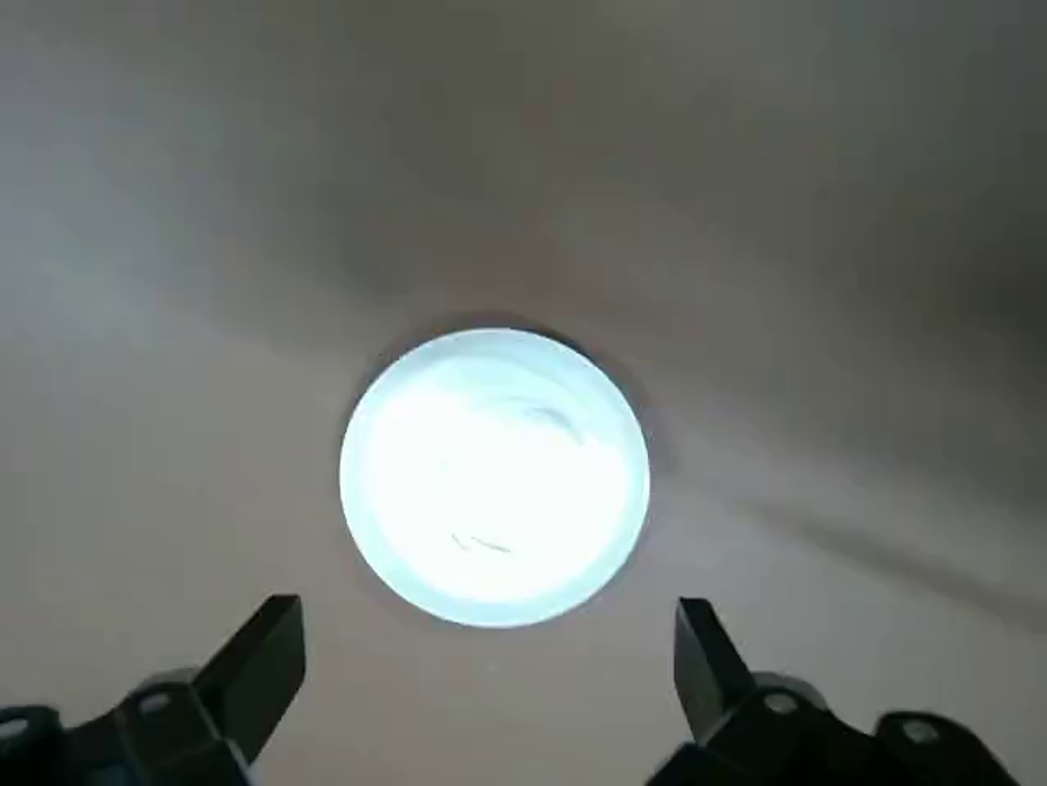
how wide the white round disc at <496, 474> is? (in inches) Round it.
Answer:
7 in
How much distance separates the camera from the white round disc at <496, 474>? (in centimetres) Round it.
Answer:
39 cm
